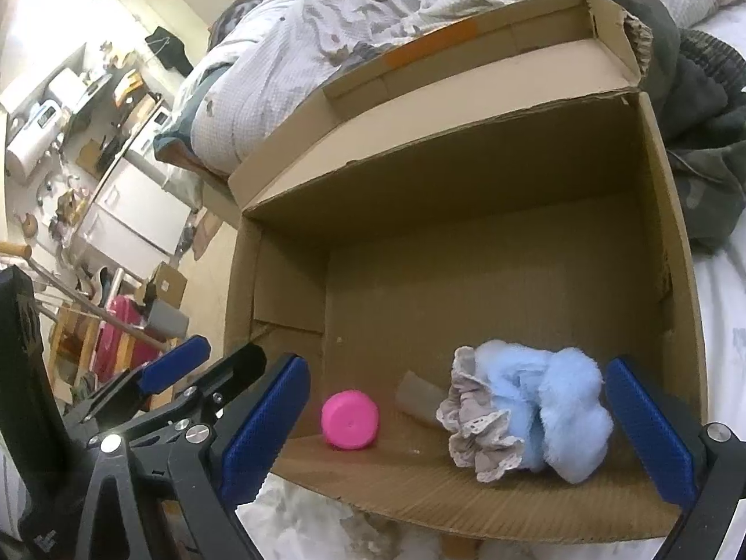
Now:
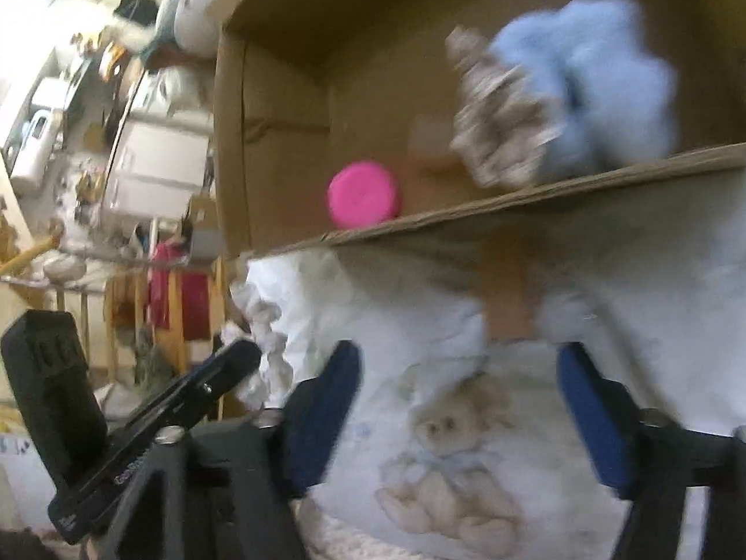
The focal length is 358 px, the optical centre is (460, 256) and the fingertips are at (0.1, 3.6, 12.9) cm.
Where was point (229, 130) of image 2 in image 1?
[238, 321]
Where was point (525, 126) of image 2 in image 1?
[495, 452]
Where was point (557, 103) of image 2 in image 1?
[521, 442]
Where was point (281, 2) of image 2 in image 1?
[301, 214]
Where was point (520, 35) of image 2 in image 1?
[506, 368]
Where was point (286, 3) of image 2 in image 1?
[305, 216]
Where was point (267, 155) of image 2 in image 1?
[269, 356]
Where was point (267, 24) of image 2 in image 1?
[283, 221]
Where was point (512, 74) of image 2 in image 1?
[494, 417]
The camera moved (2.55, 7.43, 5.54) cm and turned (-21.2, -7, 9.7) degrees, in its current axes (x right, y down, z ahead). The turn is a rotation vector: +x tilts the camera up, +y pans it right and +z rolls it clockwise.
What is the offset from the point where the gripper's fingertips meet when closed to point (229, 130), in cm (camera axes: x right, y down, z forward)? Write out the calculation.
Same point in image 1: (238, 321)
Lens distortion: too large to triangulate
Estimated depth ≈ 19.3 cm
Right of the camera ≈ -15.5 cm
Down from the camera ≈ -8.4 cm
Offset = (right, down, depth) - fingertips = (-15.5, -8.4, 19.3) - (0.1, 3.6, 12.9) = (-15.6, -12.0, 6.4) cm
Would the fingertips close on that exact spot? no
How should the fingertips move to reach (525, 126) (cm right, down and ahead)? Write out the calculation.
Same point in image 1: (495, 452)
Lens distortion: too large to triangulate
Estimated depth ≈ 12.1 cm
Right of the camera ≈ 2.3 cm
Down from the camera ≈ -4.6 cm
Offset = (right, down, depth) - fingertips = (2.3, -4.6, 12.1) - (0.1, 3.6, 12.9) = (2.2, -8.2, -0.8) cm
Would the fingertips close on that exact spot? no
